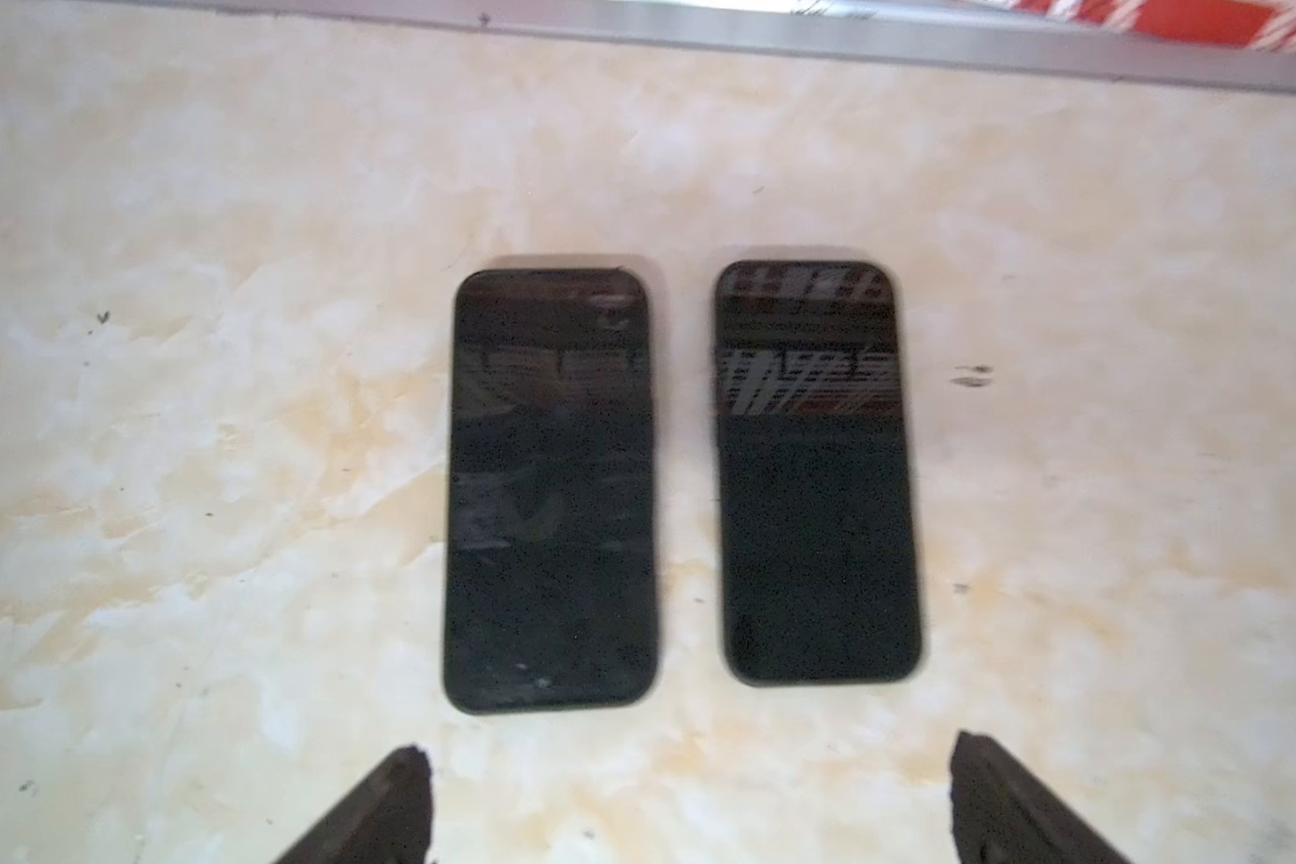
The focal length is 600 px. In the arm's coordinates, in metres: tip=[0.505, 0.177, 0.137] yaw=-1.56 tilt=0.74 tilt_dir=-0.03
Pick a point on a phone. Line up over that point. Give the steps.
Phone: at (553, 539)
Where the gripper would land: (671, 698)
Gap right in the image ≈ -0.043 m
Gap up in the image ≈ 0.051 m
Image right, in the arm's axes = (cos(yaw), sin(yaw)) = (cos(-1.56), sin(-1.56)) = (0.011, -1.000)
Image up, in the arm's axes = (-sin(yaw), cos(yaw)) = (1.000, 0.011)
Move = gap right × image right + gap up × image up = -0.043 × (0.011, -1.000) + 0.051 × (1.000, 0.011) = (0.051, 0.044) m
Target = tip + move = (0.505, 0.177) + (0.051, 0.044) = (0.556, 0.221) m
Length of the move = √(0.051² + 0.044²) = 0.067 m
Lined up to begin with (within 0.02 m)? 0.067 ≥ 0.02, so no
